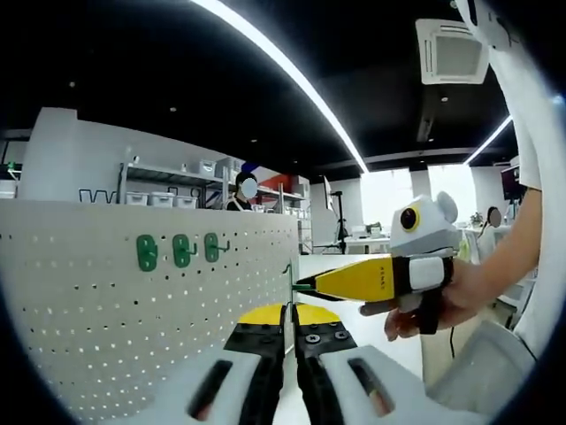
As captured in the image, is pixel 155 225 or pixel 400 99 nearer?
pixel 155 225

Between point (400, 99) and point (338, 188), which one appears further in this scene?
point (338, 188)

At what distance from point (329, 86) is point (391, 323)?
2.74 meters

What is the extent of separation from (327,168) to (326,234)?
191.0 cm

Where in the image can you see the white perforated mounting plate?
(107, 320)

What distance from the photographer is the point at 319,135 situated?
349.8cm

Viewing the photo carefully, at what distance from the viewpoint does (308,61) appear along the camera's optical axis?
1.60 meters

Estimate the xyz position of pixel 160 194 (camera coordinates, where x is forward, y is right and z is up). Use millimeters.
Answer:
(1811, -1443, 256)

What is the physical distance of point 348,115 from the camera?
2816 millimetres

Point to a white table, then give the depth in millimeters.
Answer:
[378, 335], 427 millimeters

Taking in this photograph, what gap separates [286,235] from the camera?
0.44 m

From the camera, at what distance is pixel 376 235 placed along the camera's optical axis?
3.60 metres

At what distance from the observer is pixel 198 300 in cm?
23.1

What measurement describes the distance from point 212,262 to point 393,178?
5.97 metres

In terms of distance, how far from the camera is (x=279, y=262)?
41.4cm

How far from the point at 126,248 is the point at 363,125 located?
12.699ft

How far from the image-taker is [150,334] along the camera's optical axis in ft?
0.51

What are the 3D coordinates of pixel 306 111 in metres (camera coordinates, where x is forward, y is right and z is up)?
(2.665, 0.341, 1.693)

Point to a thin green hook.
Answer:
(290, 282)

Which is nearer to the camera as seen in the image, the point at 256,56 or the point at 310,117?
the point at 256,56
